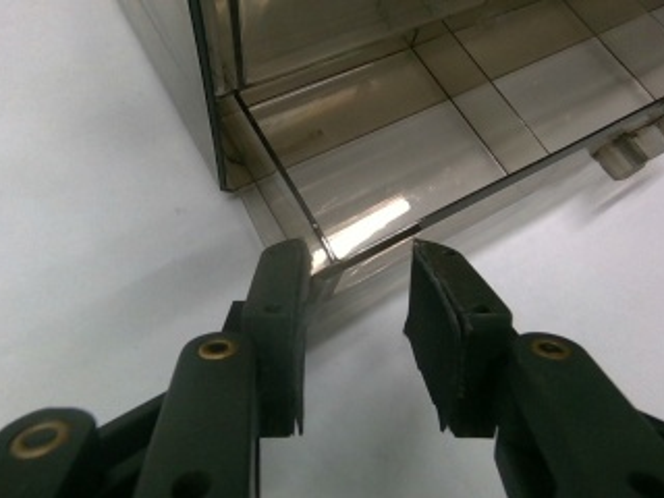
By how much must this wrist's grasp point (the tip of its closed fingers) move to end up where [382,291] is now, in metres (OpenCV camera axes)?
(0.008, 0.004, 0.004)

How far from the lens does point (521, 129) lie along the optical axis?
15.5cm

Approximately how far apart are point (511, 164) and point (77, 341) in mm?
137

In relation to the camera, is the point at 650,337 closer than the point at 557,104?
Yes

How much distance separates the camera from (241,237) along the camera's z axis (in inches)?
5.04

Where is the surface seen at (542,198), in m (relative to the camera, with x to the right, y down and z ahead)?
(0.068, -0.016, 0.147)

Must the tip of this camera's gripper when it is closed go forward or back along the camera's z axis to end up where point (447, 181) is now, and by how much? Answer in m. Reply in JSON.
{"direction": "forward", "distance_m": 0.023}

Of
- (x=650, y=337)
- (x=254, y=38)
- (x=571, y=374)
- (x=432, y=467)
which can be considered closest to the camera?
(x=571, y=374)

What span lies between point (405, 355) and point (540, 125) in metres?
0.09

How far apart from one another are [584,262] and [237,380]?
0.407 ft

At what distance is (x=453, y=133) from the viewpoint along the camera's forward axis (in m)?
0.15

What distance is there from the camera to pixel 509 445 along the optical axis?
0.222 ft

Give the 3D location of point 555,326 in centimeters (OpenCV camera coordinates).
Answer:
(6.5, 2.3, 13.4)

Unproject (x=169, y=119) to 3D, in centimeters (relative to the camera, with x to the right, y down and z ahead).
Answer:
(-5.1, -4.0, 13.8)

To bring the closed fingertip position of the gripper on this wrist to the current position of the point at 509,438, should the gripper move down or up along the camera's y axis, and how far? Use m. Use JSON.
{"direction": "down", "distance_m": 0.021}

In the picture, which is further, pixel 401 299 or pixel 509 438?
pixel 401 299

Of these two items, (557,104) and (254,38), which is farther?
(557,104)

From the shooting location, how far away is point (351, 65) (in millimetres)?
151

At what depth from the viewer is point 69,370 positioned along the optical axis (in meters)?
0.11

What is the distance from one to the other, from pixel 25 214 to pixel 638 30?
0.759ft

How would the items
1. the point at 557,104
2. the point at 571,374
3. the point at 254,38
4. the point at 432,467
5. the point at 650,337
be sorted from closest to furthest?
the point at 571,374 → the point at 254,38 → the point at 432,467 → the point at 650,337 → the point at 557,104

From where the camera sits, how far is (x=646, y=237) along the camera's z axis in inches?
5.93

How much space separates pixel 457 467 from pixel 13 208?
0.14 meters

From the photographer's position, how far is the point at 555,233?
0.479 feet

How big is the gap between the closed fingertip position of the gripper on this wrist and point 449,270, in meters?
0.03

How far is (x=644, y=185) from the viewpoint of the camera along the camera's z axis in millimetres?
158

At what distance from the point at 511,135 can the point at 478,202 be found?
39 millimetres
